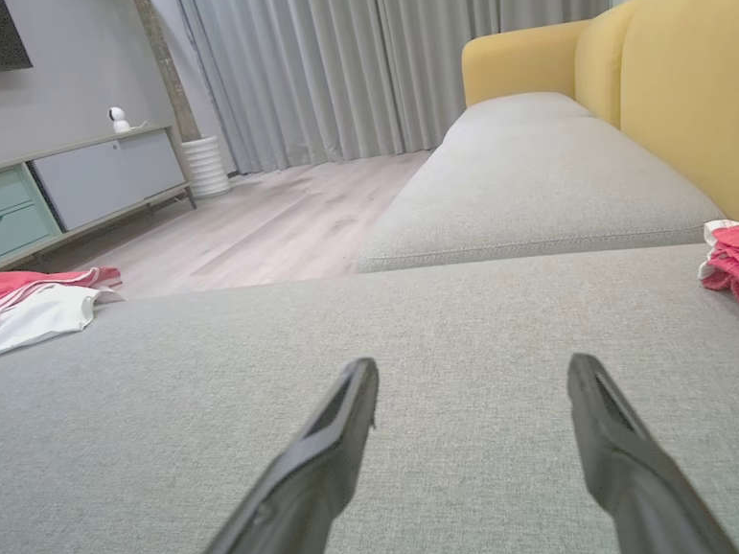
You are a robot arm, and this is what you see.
pixel 156,112 range from camera (m) = 3.55
distance from camera to pixel 139,379 (m) = 0.39
true distance pixel 156,112 to pixel 143,237 (m) = 1.18
viewer distance to pixel 313,485 (m) = 0.07
pixel 81,34 depth (from camera) (m) = 3.09
depth of pixel 321,166 (m) = 3.95
camera range to pixel 143,237 (m) = 2.78
